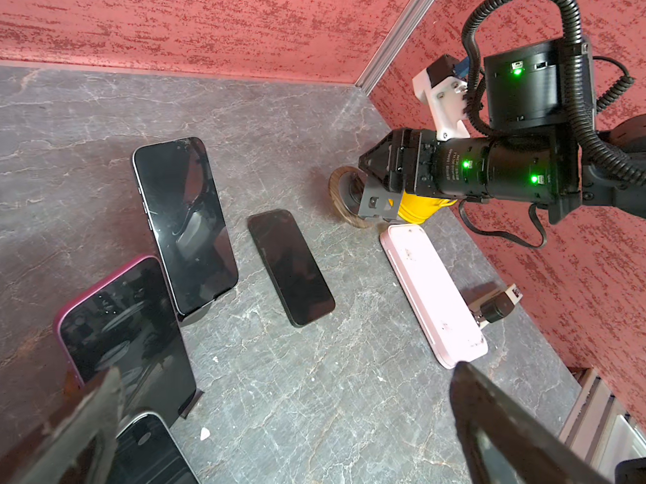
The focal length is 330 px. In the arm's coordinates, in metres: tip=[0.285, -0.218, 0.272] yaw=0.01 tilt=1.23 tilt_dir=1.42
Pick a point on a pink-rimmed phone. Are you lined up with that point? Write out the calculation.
Pink-rimmed phone: at (116, 327)
Going straight down, the gripper lands at: (186, 447)
Gap right in the picture: about -0.053 m
Gap up in the picture: about 0.059 m
Picture right, in the arm's axes = (cos(yaw), sin(yaw)) = (cos(0.01), sin(0.01)) = (1.000, 0.010)
Picture up, in the arm's axes = (-sin(yaw), cos(yaw)) = (-0.010, 1.000)
Move = gap right * picture right + gap up * picture up = -0.053 * (1.000, 0.010) + 0.059 * (-0.010, 1.000) = (-0.054, 0.058) m
Goal = tip + move = (0.285, -0.218) + (-0.054, 0.058) = (0.231, -0.160) m
Length of the move = sqrt((-0.054)^2 + 0.058^2) = 0.079 m
Lined up (within 0.02 m)? 0.079 >= 0.02, so no
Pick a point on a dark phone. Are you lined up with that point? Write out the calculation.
Dark phone: at (288, 260)
Going straight down, the gripper lands at: (186, 447)
Gap right in the picture: about 0.119 m
Gap up in the picture: about 0.207 m
Picture right, in the arm's axes = (cos(yaw), sin(yaw)) = (cos(0.01), sin(0.01)) = (1.000, 0.010)
Picture up, in the arm's axes = (-sin(yaw), cos(yaw)) = (-0.010, 1.000)
Move = gap right * picture right + gap up * picture up = 0.119 * (1.000, 0.010) + 0.207 * (-0.010, 1.000) = (0.117, 0.208) m
Goal = tip + move = (0.285, -0.218) + (0.117, 0.208) = (0.402, -0.010) m
Length of the move = sqrt(0.117^2 + 0.208^2) = 0.239 m
Lined up (within 0.02 m)? 0.239 >= 0.02, so no
